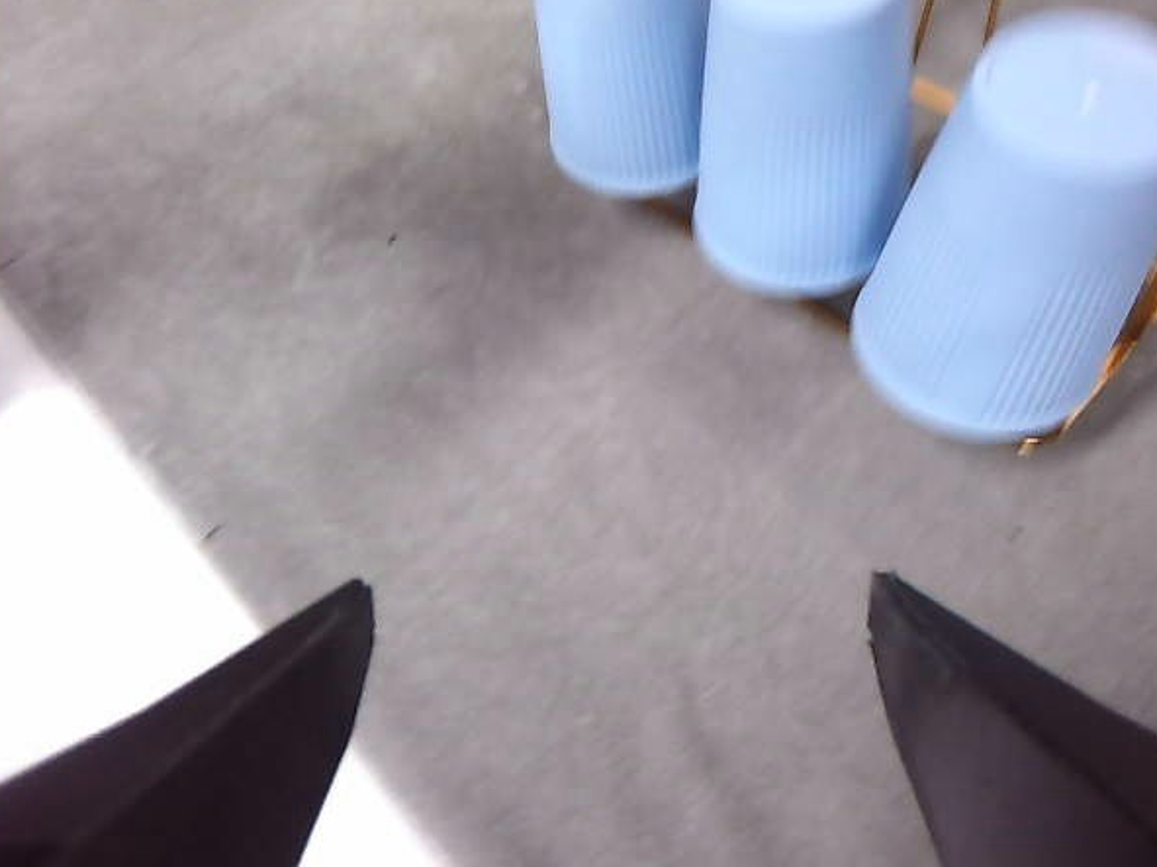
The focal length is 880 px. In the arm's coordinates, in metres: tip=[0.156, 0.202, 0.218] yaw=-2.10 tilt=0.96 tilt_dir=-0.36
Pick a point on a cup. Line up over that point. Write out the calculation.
Cup: pixel (1024, 245)
Going straight down, the gripper lands at: (758, 811)
Error right in the picture ≈ 0.087 m
Error up in the picture ≈ 0.112 m
Picture right, in the arm's axes = (cos(yaw), sin(yaw)) = (cos(-2.10), sin(-2.10)) = (-0.505, -0.863)
Picture up, in the arm's axes = (-sin(yaw), cos(yaw)) = (0.863, -0.505)
Move = error right × picture right + error up × picture up = 0.087 × (-0.505, -0.863) + 0.112 × (0.863, -0.505) = (0.053, -0.132) m
Goal = tip + move = (0.156, 0.202) + (0.053, -0.132) = (0.209, 0.070) m
Length of the move = √(0.053² + (-0.132)²) = 0.142 m
Lined up before the move (within 0.02 m)? 0.142 ≥ 0.02, so no
